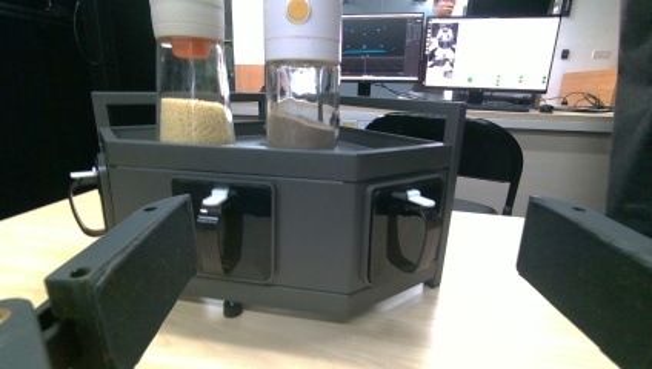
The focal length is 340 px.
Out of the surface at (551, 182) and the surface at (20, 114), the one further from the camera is the surface at (551, 182).
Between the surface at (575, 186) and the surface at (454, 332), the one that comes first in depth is the surface at (454, 332).
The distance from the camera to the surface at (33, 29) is 4.2 ft.
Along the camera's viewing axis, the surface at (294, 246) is 0.7 ft out.
